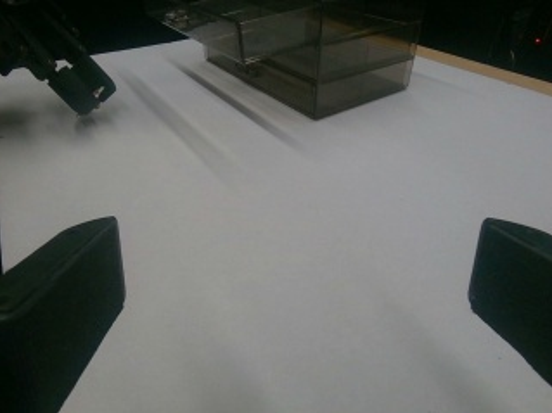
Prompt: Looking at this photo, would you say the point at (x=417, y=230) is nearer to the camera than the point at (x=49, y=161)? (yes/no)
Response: Yes.

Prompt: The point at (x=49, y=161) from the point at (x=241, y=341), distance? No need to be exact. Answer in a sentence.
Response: The direct distance between the point at (x=49, y=161) and the point at (x=241, y=341) works out to 23 cm.

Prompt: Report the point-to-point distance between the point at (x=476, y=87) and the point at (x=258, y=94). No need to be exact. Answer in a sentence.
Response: In the real scene, the point at (x=476, y=87) and the point at (x=258, y=94) are separated by 25 cm, point to point.

